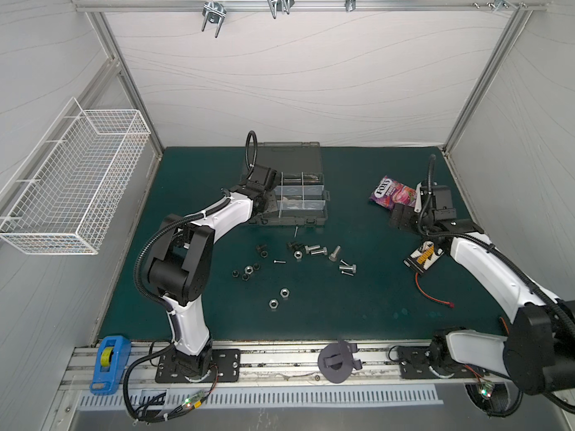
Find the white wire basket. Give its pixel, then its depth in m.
(67, 194), 0.703 m
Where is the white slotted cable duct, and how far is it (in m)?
(97, 400), 0.706 m
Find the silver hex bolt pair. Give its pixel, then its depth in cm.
(345, 267), 91.8 cm
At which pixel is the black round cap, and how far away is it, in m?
(336, 362), 0.739 m
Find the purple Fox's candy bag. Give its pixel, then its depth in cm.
(389, 192), 106.8 cm
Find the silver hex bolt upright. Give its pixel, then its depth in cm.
(332, 257), 92.7 cm
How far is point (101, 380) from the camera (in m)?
0.70
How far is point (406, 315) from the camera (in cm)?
83.4
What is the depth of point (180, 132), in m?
1.20
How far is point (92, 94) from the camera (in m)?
0.82
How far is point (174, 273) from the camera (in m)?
0.50
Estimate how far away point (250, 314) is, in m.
0.85
